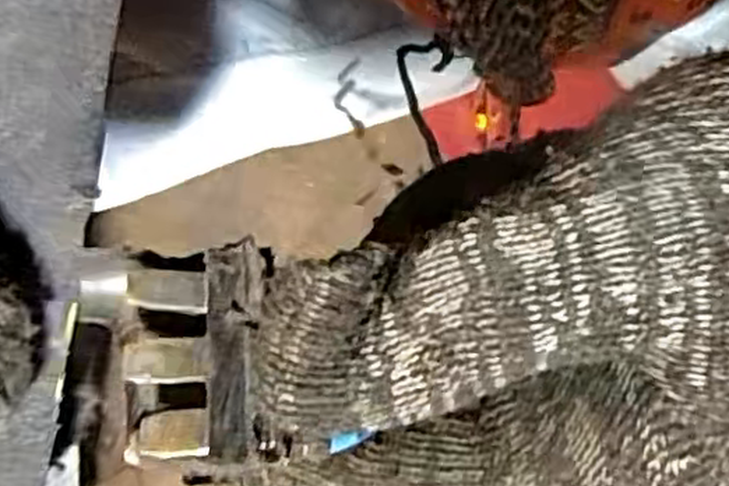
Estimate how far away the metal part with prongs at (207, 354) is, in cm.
11.9
